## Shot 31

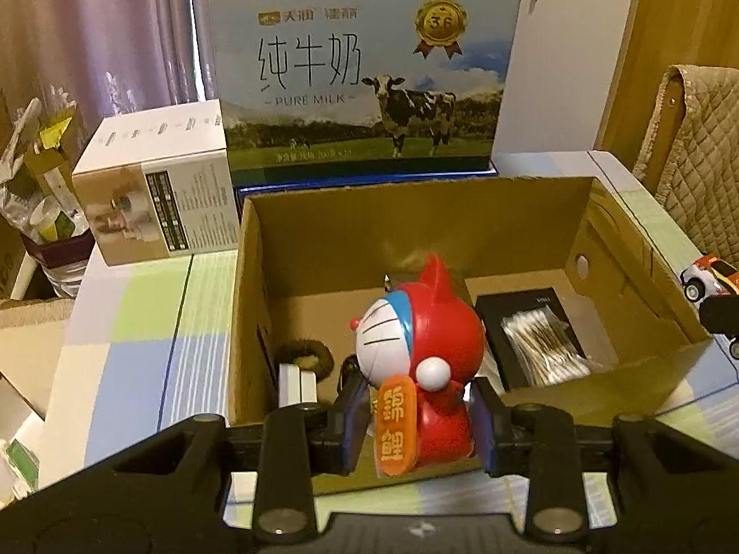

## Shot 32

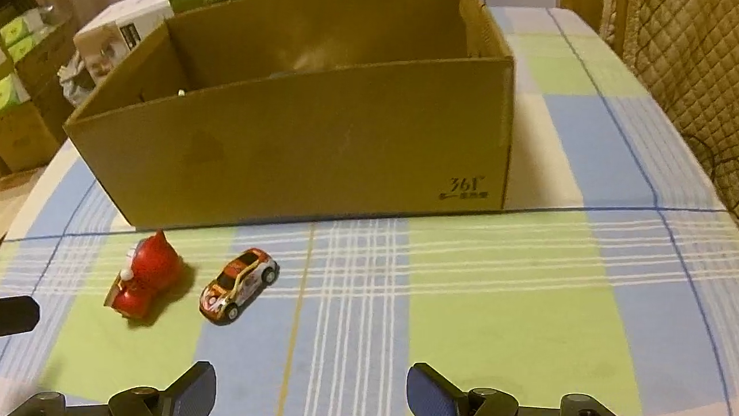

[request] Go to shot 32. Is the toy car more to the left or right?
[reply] left
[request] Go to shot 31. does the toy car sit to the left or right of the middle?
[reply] right
